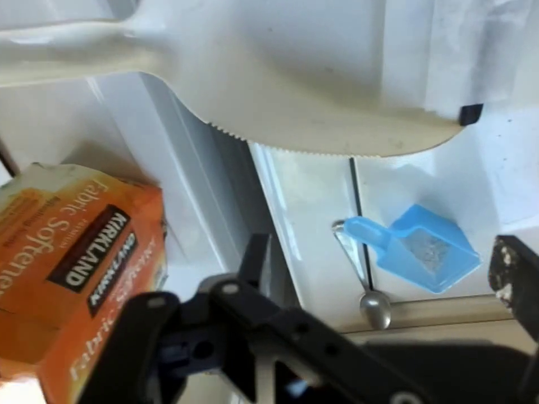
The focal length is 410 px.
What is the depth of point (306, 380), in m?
0.082
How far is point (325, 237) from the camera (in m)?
0.419
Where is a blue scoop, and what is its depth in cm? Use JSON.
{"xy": [426, 253], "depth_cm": 40.0}
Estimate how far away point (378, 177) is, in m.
0.367
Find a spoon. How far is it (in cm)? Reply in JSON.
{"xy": [374, 304], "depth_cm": 46.9}
